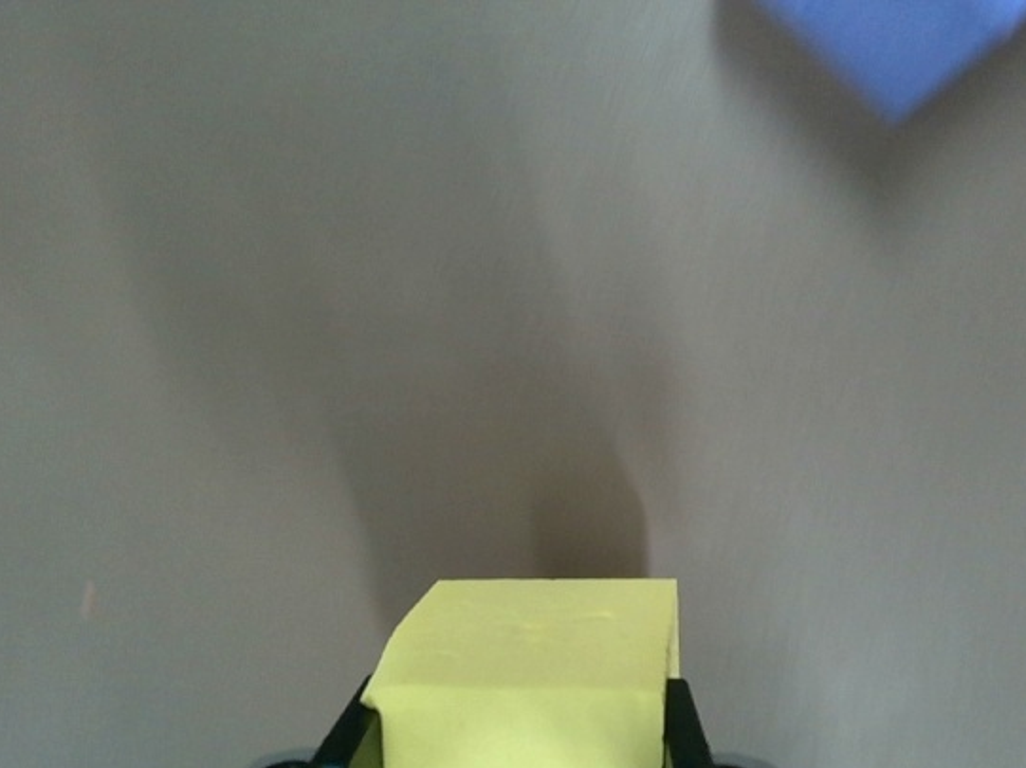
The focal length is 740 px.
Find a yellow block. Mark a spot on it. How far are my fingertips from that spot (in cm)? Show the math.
Where the fingertips would meet: pixel (525, 741), depth ≈ 16.4 cm
Yellow block: pixel (524, 731), depth ≈ 13.2 cm
Forward = object depth - fingertip depth = 13.2 - 16.4 = -3.2 cm
Right of the fingertips ≈ 0.2 cm
Down from the fingertips ≈ -1.4 cm
Distance = sqrt(forward^2 + right^2 + down^2) = sqrt((-3.2)^2 + 0.2^2 + (-1.4)^2) = 3.5 cm
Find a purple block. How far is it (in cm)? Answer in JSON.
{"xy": [894, 50], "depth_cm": 17.9}
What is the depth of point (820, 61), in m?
0.182
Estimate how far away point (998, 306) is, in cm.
18.8
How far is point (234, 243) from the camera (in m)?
0.205
